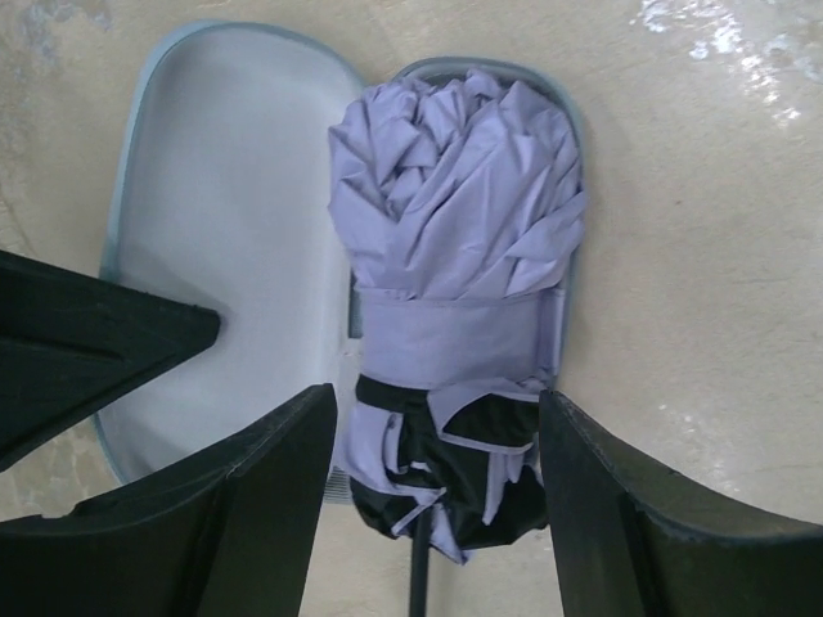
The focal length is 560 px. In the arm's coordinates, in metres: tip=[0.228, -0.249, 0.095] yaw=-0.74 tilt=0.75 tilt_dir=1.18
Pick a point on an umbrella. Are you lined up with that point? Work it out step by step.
Umbrella: pixel (458, 196)
Where the gripper would land if lowered vertically: (469, 374)
Gap right in the image ~ -0.002 m
Gap up in the image ~ 0.055 m
Image right, in the arm's axes = (cos(yaw), sin(yaw)) = (cos(-0.74), sin(-0.74)) = (0.738, -0.674)
Image up, in the arm's axes = (-sin(yaw), cos(yaw)) = (0.674, 0.738)
Move = gap right * image right + gap up * image up = -0.002 * (0.738, -0.674) + 0.055 * (0.674, 0.738) = (0.036, 0.042) m
Goal = tip + move = (0.228, -0.249) + (0.036, 0.042) = (0.264, -0.207) m
Distance to move = sqrt(0.036**2 + 0.042**2) = 0.055 m
Lined up (within 0.02 m)? 0.055 >= 0.02, so no
